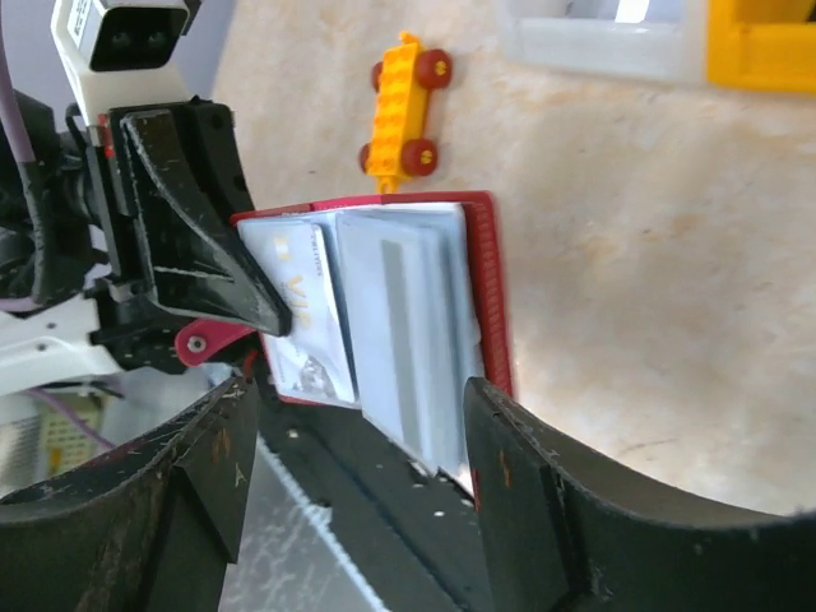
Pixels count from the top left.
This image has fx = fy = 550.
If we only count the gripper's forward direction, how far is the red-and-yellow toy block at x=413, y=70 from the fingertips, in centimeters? 31 centimeters
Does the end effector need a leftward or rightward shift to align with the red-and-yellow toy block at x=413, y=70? Right
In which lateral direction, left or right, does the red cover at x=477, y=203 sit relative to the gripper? Right
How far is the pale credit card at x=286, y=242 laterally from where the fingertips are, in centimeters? Left by 3 centimeters
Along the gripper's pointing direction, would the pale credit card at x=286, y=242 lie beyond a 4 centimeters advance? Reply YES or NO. YES
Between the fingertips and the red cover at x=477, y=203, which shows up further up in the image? The red cover at x=477, y=203
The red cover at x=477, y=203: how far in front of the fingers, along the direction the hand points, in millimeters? 58 millimeters
